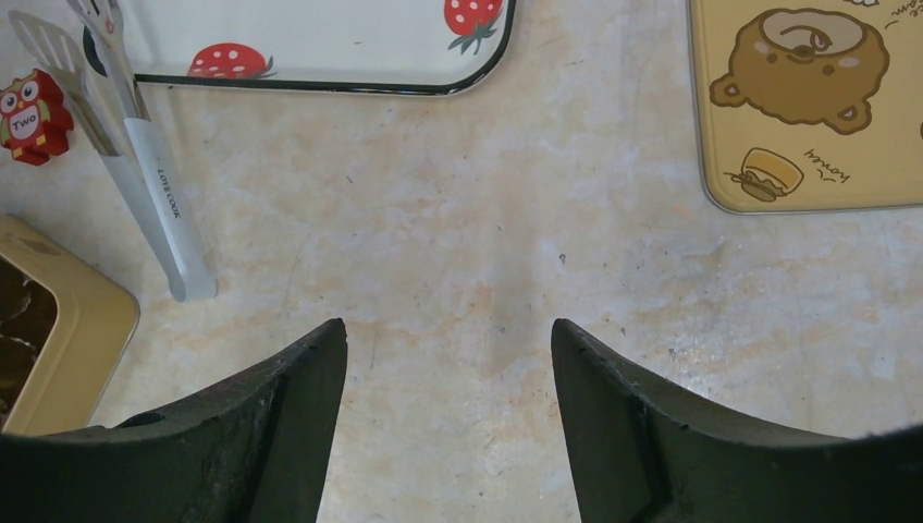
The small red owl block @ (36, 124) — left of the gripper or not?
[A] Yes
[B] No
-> A
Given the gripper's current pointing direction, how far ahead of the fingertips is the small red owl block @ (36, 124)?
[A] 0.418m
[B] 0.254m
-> B
